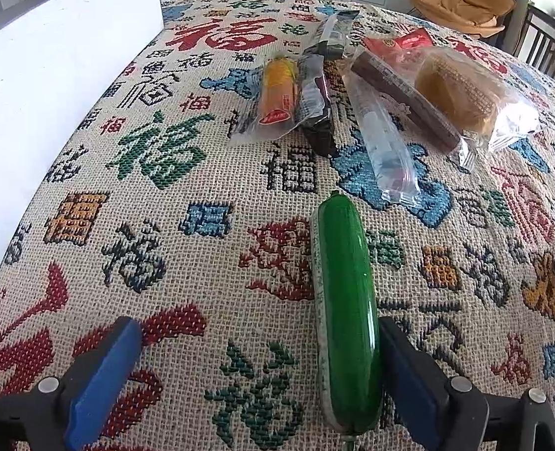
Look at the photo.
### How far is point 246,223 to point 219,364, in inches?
2.5 in

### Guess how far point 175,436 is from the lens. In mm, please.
84 mm

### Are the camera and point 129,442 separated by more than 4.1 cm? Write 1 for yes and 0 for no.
1

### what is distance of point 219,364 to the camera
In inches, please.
4.0 in

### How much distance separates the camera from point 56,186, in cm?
14.7 cm

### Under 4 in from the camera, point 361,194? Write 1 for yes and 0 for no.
0

